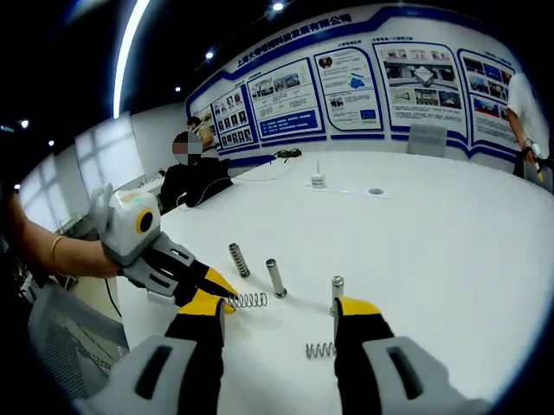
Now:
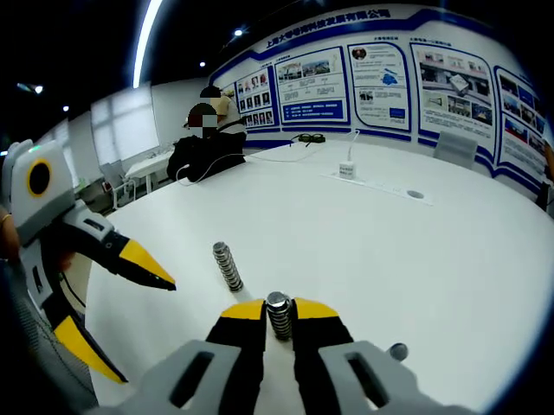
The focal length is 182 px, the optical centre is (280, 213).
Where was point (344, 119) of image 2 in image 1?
[319, 128]
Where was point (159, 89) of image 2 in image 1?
[139, 118]
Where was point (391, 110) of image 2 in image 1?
[362, 112]
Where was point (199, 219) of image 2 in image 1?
[207, 236]
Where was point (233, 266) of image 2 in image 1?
[243, 258]
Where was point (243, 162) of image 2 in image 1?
[231, 184]
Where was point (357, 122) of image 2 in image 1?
[332, 128]
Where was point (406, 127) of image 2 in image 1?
[378, 126]
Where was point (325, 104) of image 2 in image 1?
[299, 115]
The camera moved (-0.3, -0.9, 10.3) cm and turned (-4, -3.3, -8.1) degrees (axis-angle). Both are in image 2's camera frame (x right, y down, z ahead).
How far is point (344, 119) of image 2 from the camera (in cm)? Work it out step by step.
Same point in image 1: (319, 128)
Lens distortion: too large to triangulate
Depth by eye ≈ 195.3 cm
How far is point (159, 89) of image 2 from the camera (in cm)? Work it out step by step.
Same point in image 1: (139, 118)
Lens distortion: too large to triangulate
Depth by eye ≈ 290.8 cm
